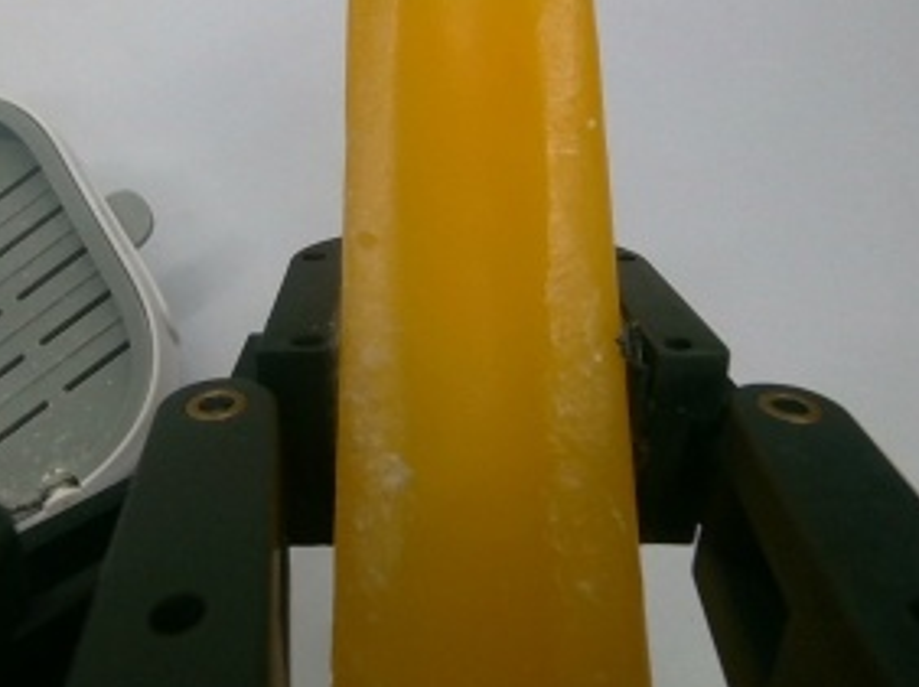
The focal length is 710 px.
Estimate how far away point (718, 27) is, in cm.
30.0
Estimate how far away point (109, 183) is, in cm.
25.9
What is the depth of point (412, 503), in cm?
7.3
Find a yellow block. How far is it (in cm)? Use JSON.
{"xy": [487, 519], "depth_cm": 7.3}
